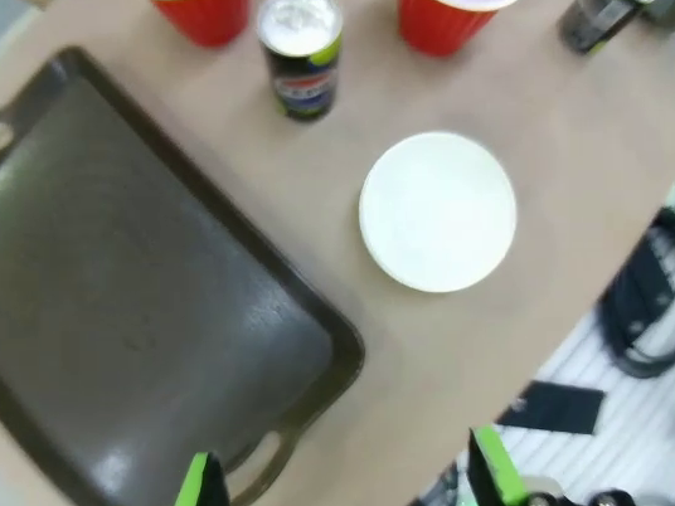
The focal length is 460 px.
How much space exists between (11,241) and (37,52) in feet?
0.608

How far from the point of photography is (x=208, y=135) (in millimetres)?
352

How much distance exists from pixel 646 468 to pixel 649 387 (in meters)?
0.135

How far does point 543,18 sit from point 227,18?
0.290 meters

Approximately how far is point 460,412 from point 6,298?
0.387m

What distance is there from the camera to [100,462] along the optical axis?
0.989ft

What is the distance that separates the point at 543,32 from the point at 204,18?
0.988ft

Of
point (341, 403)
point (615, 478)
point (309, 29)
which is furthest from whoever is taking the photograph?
point (615, 478)

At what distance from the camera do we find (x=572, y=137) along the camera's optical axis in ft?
1.195

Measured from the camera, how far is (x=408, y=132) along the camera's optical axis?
0.359 metres

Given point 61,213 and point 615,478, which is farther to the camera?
point 615,478

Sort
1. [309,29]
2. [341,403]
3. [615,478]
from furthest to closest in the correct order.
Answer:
[615,478] > [341,403] > [309,29]

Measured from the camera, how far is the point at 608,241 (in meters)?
0.361

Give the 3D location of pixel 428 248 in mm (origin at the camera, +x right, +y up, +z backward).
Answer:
(64, 3, -318)

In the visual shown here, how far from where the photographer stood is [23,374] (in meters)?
0.298

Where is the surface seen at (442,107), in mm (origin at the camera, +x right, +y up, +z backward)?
(88, 121, -361)

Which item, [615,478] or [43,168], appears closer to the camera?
[43,168]

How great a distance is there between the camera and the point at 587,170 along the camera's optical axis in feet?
1.194

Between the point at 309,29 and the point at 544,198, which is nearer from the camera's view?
the point at 309,29

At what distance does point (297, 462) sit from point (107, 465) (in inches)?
6.09

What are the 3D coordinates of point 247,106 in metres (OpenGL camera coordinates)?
(-0.073, 0.122, -0.361)

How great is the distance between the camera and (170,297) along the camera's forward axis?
0.327 meters

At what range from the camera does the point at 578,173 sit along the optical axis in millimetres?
363
